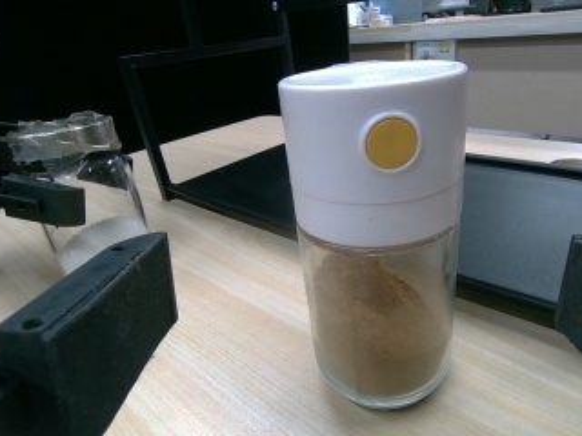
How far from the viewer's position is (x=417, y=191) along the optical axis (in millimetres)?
122

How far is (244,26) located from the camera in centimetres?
136.3

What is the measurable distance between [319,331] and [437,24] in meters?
1.729

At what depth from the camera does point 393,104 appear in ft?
0.363

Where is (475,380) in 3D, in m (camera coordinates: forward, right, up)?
(0.181, 0.088, -0.078)

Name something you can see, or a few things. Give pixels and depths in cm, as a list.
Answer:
- upright spice shaker (377,226): 12.6 cm

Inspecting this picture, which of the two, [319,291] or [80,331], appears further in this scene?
[319,291]

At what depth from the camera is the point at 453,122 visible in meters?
0.119

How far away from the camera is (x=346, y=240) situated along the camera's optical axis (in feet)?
0.433

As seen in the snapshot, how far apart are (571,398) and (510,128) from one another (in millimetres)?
1678

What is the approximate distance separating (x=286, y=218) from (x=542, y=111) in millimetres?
1544

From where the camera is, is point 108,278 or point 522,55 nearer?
point 108,278

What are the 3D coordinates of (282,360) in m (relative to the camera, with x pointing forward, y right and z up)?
(0.213, -0.004, -0.076)

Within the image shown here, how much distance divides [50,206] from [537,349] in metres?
0.299

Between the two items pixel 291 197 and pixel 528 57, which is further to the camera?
pixel 528 57

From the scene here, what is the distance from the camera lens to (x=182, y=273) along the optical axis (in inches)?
12.06

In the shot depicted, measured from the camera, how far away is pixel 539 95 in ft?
4.719

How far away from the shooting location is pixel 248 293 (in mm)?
272
